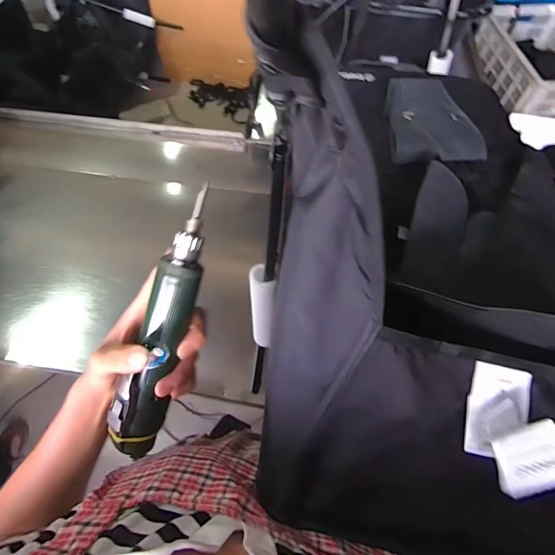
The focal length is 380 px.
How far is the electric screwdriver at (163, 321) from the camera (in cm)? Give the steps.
Opposite edges: (207, 185), (119, 452)
Physical span across the line of sight ≈ 24.5 cm
Span in pixels = √((207 - 119)² + (452 - 185)²) = 281 px
Distance = focal length · physical span / span in pixels = 380 · 24.5 / 281 = 33.1 cm
